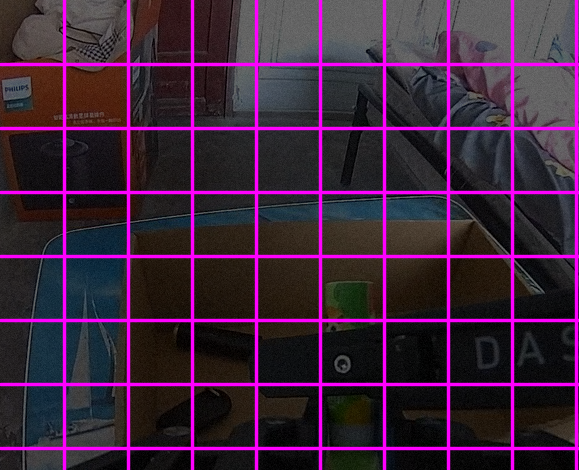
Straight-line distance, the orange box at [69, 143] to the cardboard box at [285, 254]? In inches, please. 43.4 inches
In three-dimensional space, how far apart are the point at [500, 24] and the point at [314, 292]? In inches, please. 90.7 inches
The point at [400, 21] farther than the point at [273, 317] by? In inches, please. 62.6 inches
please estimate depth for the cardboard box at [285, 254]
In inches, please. 15.7 inches
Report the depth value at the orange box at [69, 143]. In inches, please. 48.8 inches
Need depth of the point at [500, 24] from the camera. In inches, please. 82.2 inches
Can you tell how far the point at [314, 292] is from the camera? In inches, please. 17.0 inches
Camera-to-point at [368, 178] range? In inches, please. 68.9 inches
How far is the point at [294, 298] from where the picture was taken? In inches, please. 17.0 inches
